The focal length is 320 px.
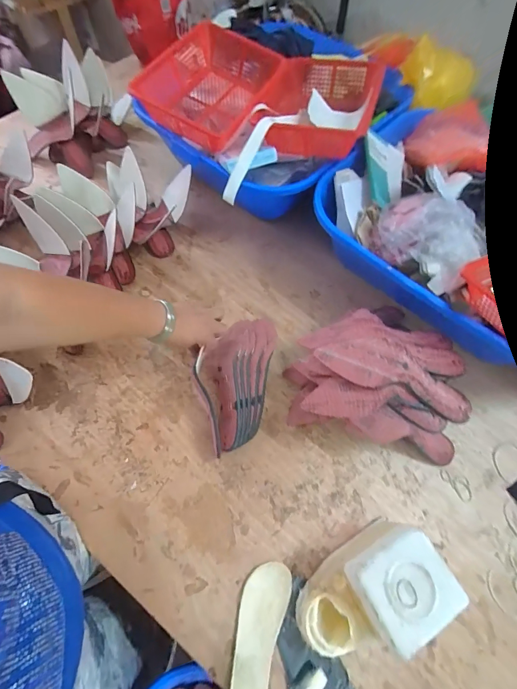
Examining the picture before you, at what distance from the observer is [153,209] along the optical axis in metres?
0.834

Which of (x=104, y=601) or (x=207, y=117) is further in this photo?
(x=207, y=117)

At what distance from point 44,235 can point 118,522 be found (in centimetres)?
52.9

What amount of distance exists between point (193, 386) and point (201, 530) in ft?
0.810

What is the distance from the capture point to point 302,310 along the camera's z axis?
2.392 feet

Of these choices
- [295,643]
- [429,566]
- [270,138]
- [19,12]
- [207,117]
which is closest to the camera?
[429,566]

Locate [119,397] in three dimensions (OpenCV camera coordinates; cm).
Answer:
(-26.5, 10.0, 61.7)

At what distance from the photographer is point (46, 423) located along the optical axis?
59.0 centimetres

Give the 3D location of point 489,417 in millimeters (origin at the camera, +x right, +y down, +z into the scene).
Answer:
(456, 144, 641)

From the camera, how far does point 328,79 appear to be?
80.0cm

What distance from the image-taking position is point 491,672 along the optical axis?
46.5 centimetres

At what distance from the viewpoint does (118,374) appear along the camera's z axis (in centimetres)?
63.4

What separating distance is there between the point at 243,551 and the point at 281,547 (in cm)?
6.2

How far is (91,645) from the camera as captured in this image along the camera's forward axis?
42.4 centimetres

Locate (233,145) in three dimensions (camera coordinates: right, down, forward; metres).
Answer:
(-0.054, -0.435, 0.709)

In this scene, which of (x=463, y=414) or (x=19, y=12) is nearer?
(x=463, y=414)

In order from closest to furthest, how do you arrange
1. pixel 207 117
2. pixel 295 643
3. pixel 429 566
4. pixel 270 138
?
pixel 429 566, pixel 295 643, pixel 270 138, pixel 207 117

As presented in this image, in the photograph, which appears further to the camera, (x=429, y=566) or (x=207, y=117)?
(x=207, y=117)

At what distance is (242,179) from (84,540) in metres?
0.694

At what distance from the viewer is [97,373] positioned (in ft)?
2.090

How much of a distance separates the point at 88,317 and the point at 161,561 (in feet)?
1.315

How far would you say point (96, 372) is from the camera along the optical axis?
0.638 meters

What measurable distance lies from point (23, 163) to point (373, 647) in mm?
1183
